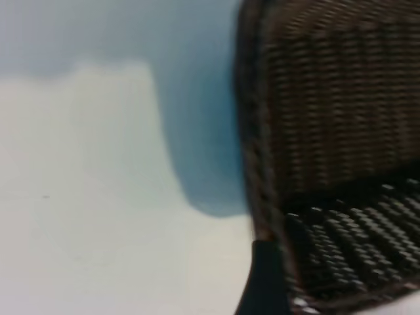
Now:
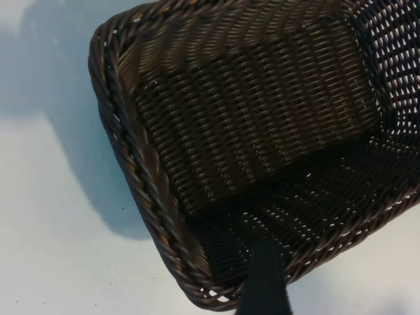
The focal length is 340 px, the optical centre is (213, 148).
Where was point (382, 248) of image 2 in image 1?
out of view
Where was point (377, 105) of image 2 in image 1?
out of view
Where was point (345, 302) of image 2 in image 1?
out of view
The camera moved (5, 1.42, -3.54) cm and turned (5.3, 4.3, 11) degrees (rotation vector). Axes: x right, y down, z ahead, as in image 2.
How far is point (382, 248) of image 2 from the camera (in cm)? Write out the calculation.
Match in image 1: out of view, so can't triangulate
Depth by eye ≈ 19.9 cm
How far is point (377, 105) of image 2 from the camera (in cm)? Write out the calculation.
Match in image 1: out of view, so can't triangulate
Depth by eye ≈ 16.4 cm
